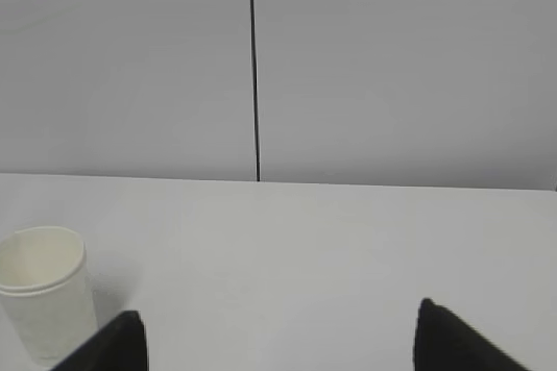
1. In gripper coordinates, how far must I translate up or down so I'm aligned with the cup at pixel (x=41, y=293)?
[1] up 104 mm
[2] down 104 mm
2
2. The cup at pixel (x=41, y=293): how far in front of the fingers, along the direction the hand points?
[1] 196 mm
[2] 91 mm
1
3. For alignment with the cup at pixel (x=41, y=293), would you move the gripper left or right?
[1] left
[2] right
1
